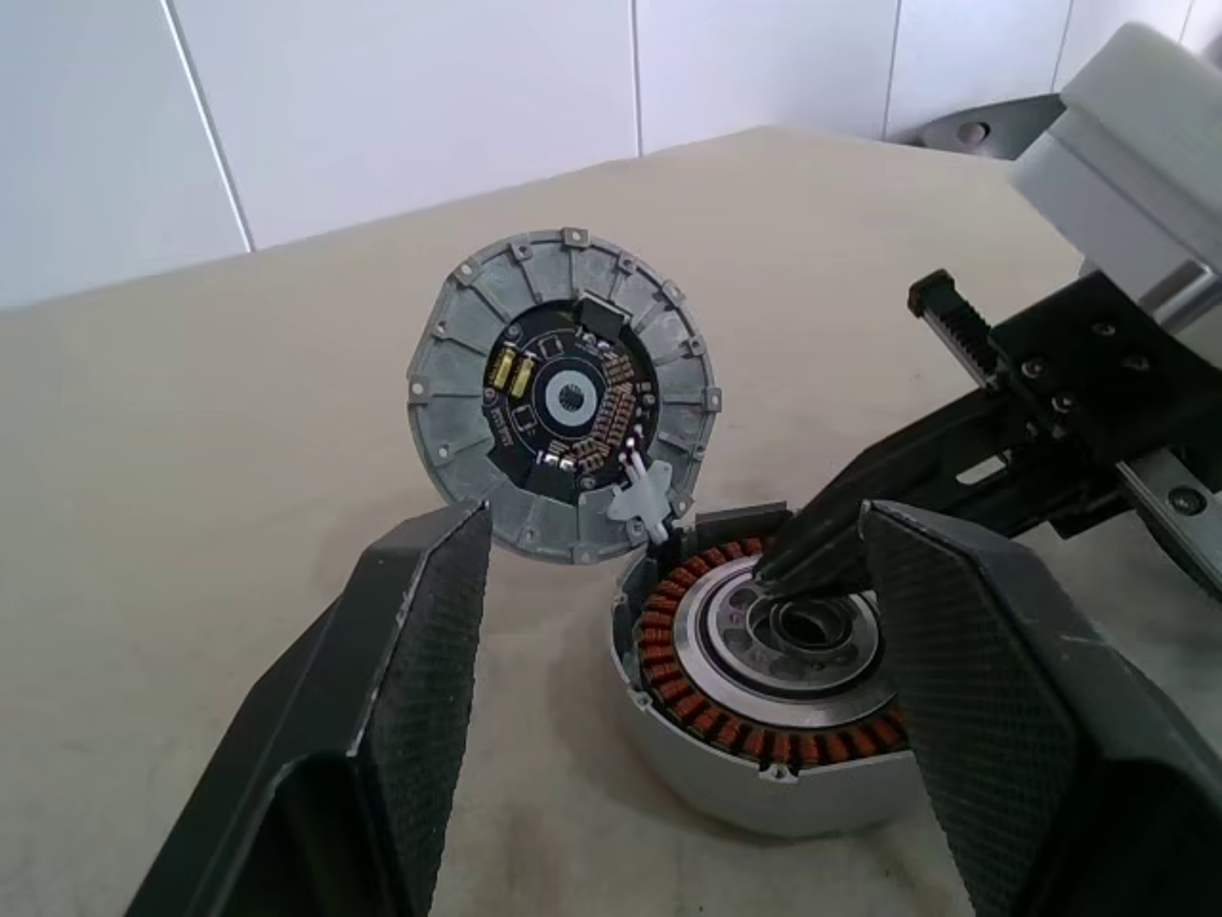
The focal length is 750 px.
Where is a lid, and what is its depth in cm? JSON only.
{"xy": [566, 400], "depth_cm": 18.2}
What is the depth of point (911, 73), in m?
0.89
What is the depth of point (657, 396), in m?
0.19
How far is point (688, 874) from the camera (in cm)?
15.0
